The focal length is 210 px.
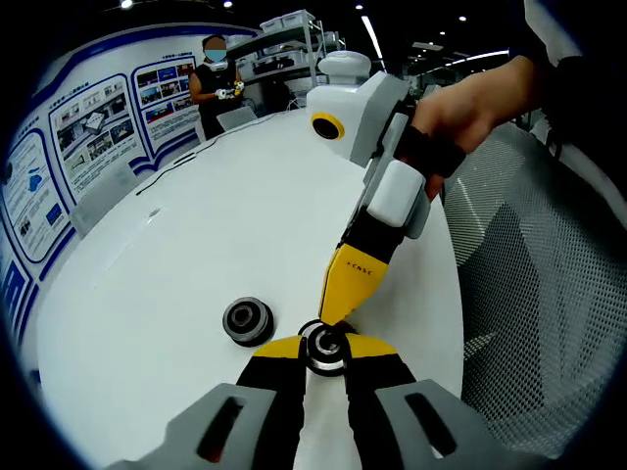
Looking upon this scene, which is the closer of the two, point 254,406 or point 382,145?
point 254,406

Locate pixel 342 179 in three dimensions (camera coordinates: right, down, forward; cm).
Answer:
(4.0, -10.6, 35.1)

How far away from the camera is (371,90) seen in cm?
10.6

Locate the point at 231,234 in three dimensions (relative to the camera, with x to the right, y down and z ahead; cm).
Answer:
(-12.4, -0.8, 27.4)

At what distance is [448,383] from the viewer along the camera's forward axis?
10.5cm

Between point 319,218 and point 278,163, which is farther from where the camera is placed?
point 278,163

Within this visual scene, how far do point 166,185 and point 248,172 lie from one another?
36.6 centimetres

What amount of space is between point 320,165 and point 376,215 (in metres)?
0.343

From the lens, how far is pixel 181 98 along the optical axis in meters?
1.590

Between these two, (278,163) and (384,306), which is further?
(278,163)

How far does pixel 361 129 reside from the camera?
0.128 meters

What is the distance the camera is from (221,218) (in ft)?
1.020

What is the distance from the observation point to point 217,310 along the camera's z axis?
0.183 metres

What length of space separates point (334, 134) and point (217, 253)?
0.665 feet

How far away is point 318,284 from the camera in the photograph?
0.641 ft

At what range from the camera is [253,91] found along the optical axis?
2.405 m

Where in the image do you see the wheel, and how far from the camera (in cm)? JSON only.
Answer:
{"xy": [325, 348], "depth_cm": 13.0}

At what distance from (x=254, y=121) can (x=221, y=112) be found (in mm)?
270
